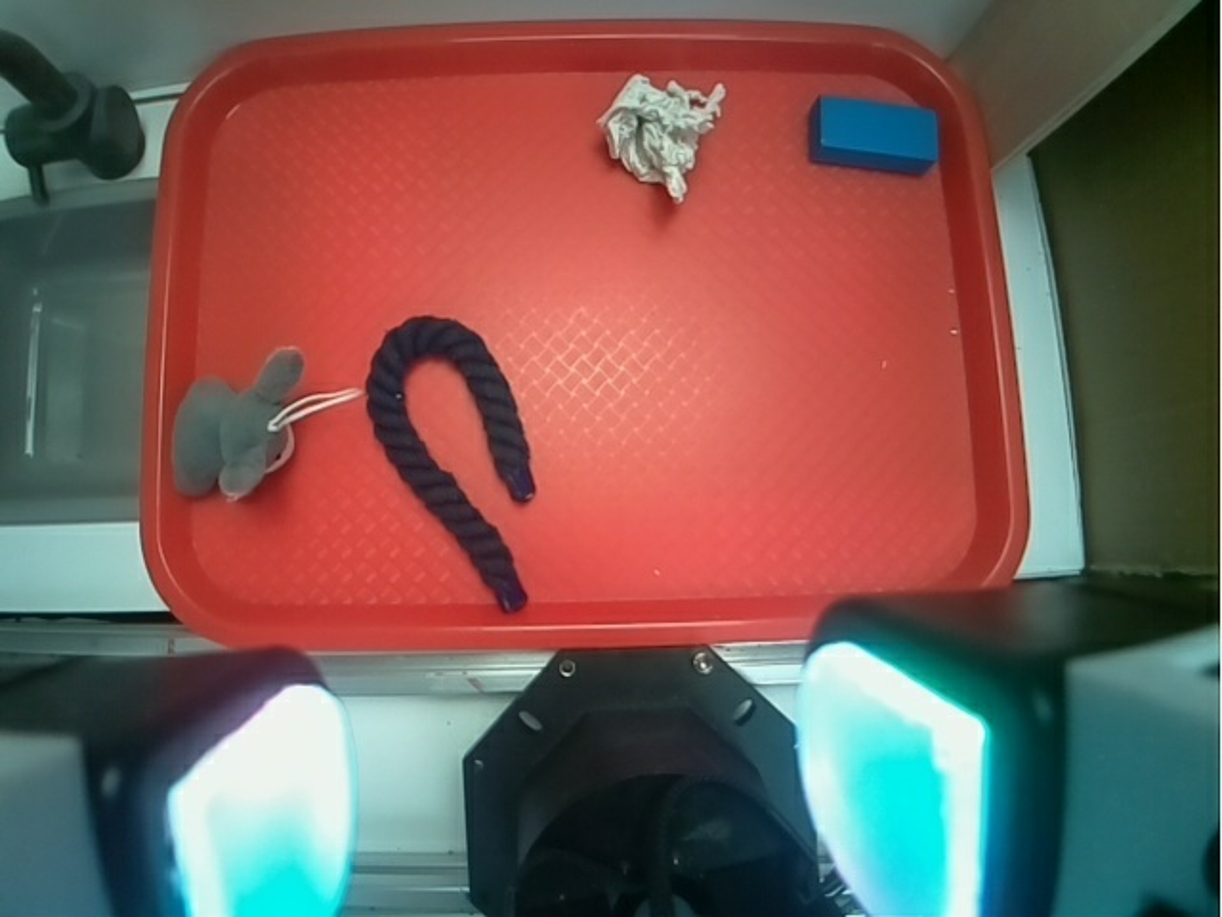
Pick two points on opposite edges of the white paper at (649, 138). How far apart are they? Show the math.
Actual size ≈ 5.1 cm
Endpoints: (634, 176), (673, 81)
Apparent size = √((673 − 634)² + (176 − 81)²) = 103 px
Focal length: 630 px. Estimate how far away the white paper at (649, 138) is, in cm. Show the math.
Depth = focal length × actual size / apparent size = 630 × 5.1 / 103 = 31.2 cm
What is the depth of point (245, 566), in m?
0.291
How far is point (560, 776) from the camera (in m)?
0.238
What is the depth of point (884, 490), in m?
0.295
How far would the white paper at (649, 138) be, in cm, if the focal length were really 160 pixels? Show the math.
Depth = focal length × actual size / apparent size = 160 × 5.1 / 103 = 7.9 cm
